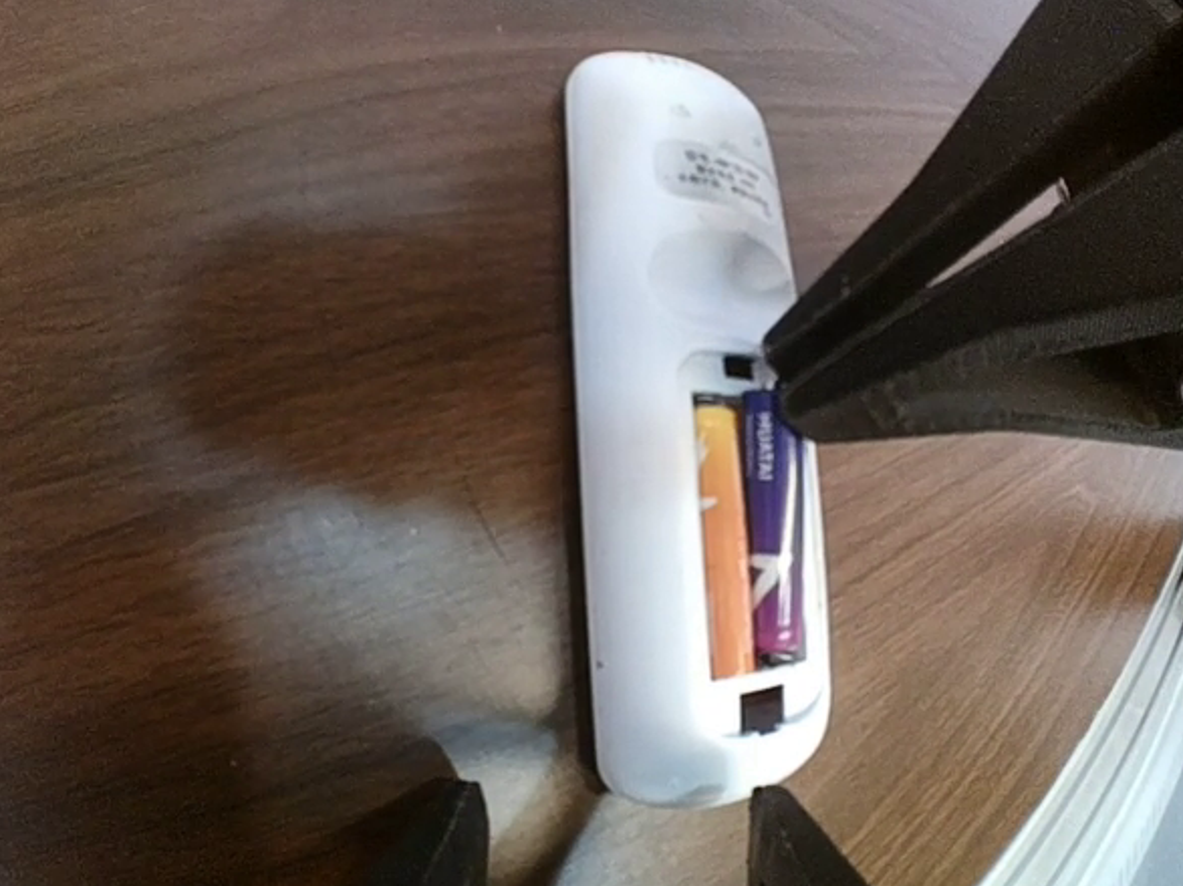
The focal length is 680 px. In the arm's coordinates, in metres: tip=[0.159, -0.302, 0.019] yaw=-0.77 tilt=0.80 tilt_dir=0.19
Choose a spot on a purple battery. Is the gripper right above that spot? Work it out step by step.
Purple battery: at (774, 450)
Going straight down, the gripper lands at: (573, 794)
Offset right in the picture ≈ 0.024 m
Offset up in the picture ≈ 0.058 m
Picture right, in the arm's axes = (cos(yaw), sin(yaw)) = (cos(-0.77), sin(-0.77)) = (0.718, -0.696)
Picture up, in the arm's axes = (-sin(yaw), cos(yaw)) = (0.696, 0.718)
Move = offset right * picture right + offset up * picture up = 0.024 * (0.718, -0.696) + 0.058 * (0.696, 0.718) = (0.058, 0.025) m
Goal = tip + move = (0.159, -0.302) + (0.058, 0.025) = (0.217, -0.277) m
Distance to move = sqrt(0.058^2 + 0.025^2) = 0.063 m
Lined up (within 0.02 m)? 0.063 >= 0.02, so no
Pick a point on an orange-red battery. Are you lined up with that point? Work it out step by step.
Orange-red battery: at (716, 415)
Going straight down, the gripper lands at: (573, 794)
Offset right in the picture ≈ 0.014 m
Offset up in the picture ≈ 0.062 m
Picture right, in the arm's axes = (cos(yaw), sin(yaw)) = (cos(-0.77), sin(-0.77)) = (0.718, -0.696)
Picture up, in the arm's axes = (-sin(yaw), cos(yaw)) = (0.696, 0.718)
Move = offset right * picture right + offset up * picture up = 0.014 * (0.718, -0.696) + 0.062 * (0.696, 0.718) = (0.053, 0.035) m
Goal = tip + move = (0.159, -0.302) + (0.053, 0.035) = (0.212, -0.267) m
Distance to move = sqrt(0.053^2 + 0.035^2) = 0.064 m
Lined up (within 0.02 m)? 0.064 >= 0.02, so no
